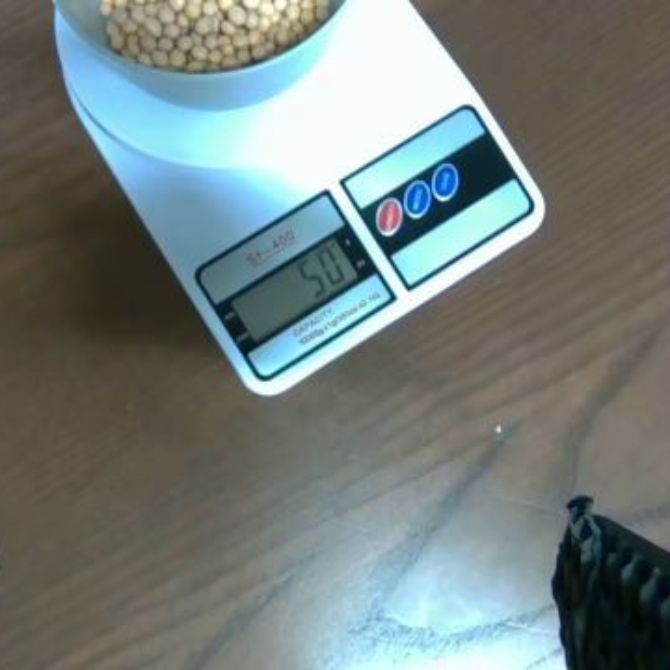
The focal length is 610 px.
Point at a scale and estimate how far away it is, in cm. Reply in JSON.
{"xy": [330, 198], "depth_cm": 25.6}
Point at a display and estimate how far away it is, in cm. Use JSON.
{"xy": [300, 287], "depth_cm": 25.4}
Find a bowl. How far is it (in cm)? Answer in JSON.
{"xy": [242, 86], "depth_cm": 21.5}
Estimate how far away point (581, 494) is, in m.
0.26
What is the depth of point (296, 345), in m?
0.25
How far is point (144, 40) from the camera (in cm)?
23.4
